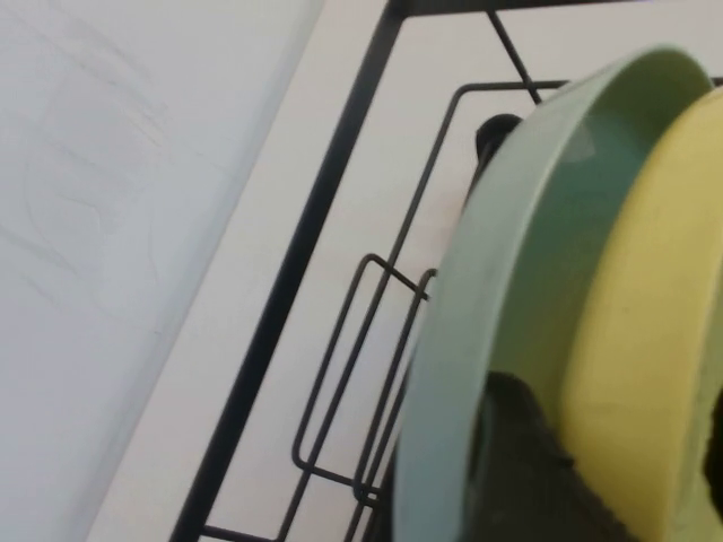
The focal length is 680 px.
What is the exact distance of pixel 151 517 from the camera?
43.3 centimetres

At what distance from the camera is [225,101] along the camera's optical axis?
0.513 m

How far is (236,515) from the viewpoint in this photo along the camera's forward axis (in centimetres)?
39.6

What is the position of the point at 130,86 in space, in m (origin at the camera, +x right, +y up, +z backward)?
(-0.146, 0.127, -0.450)

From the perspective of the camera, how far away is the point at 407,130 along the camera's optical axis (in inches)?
17.05

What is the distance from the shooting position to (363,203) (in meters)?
0.432

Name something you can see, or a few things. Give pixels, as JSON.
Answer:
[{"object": "green plate", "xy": [508, 283]}]

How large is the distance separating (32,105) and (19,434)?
20.1 cm

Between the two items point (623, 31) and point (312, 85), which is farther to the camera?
point (312, 85)

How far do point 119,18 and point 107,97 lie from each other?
0.163 ft

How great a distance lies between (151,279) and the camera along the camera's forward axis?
19.13 inches

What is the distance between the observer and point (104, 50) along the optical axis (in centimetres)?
43.0

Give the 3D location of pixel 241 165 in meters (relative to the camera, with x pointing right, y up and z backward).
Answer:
(-0.087, 0.088, -0.526)

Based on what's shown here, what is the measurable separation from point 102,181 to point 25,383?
0.444ft

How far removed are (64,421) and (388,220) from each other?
25.0 cm

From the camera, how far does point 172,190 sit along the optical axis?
1.603ft
